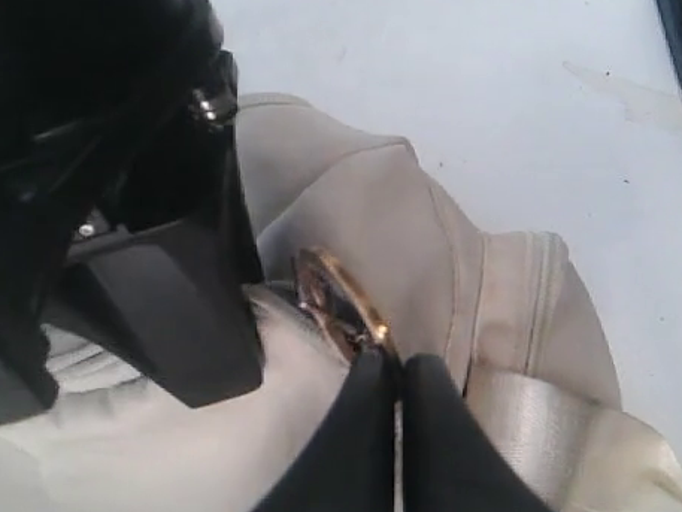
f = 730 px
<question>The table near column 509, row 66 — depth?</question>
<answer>Its depth is about 40 cm.</answer>
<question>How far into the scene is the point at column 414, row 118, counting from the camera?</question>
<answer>I'd say 40 cm.</answer>
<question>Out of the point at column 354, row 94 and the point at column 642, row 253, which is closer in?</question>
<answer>The point at column 642, row 253, I think.</answer>
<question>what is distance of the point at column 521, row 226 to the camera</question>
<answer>Estimated at 37 cm.</answer>
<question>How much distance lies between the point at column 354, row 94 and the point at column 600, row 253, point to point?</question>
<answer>That's roughly 16 cm.</answer>
